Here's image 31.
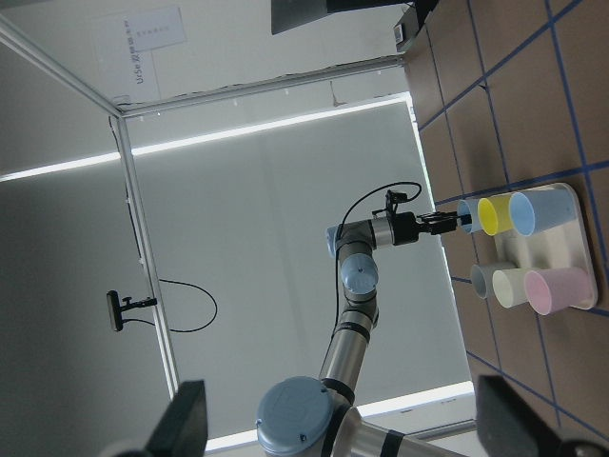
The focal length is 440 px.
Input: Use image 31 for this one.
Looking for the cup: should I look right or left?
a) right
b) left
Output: a)
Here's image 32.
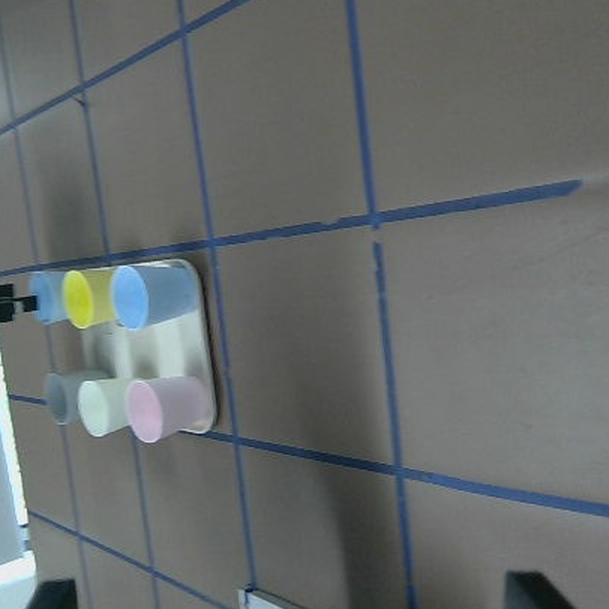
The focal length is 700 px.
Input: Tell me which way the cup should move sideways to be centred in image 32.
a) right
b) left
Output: a)
